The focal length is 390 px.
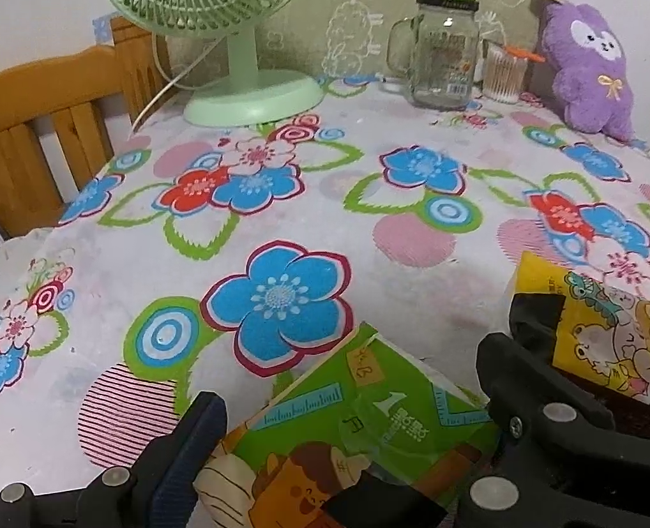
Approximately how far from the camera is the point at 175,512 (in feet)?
0.229

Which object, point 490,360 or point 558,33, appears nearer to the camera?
point 490,360

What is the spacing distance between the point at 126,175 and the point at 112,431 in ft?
0.852

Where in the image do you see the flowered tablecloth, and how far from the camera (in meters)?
(284, 205), 0.281 meters

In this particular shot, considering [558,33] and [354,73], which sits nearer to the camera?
[558,33]

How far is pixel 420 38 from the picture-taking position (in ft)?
1.242

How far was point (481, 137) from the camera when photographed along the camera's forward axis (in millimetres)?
368

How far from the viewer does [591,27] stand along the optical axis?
0.379m

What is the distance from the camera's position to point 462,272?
0.224m

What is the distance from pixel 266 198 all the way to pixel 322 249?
0.074 meters

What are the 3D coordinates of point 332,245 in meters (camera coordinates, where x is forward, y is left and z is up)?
(0.246, -0.005, 0.012)

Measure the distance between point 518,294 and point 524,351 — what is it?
0.029m

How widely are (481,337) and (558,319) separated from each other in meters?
0.086

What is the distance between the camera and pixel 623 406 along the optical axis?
0.087 m

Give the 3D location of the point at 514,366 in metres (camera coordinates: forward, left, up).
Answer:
(0.089, -0.048, -0.026)

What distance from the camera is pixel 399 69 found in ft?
1.686

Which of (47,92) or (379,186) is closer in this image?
(379,186)

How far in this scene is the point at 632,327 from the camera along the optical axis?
0.099m
